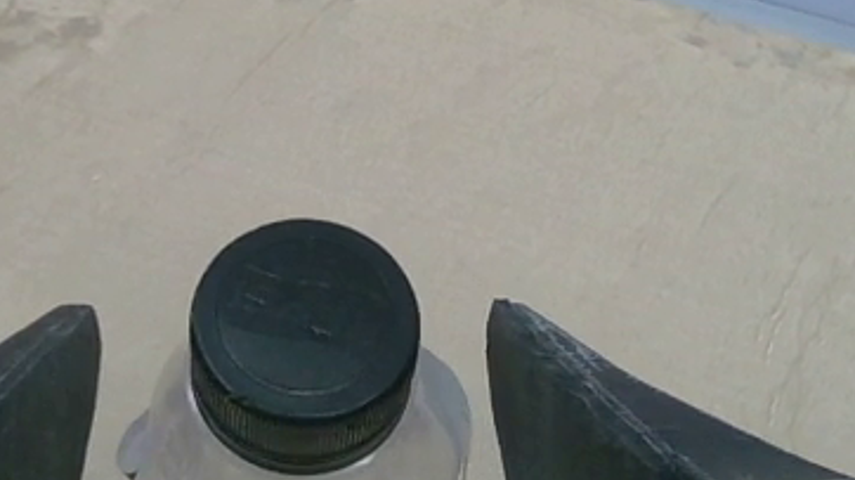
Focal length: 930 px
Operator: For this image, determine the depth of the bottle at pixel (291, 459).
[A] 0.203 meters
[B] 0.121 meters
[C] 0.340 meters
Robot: B
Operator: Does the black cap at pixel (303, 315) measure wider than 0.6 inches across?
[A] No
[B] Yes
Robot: B
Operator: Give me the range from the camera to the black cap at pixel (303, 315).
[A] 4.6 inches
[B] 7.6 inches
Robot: A
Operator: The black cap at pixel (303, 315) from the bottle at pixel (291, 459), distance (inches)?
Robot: 0.8 inches
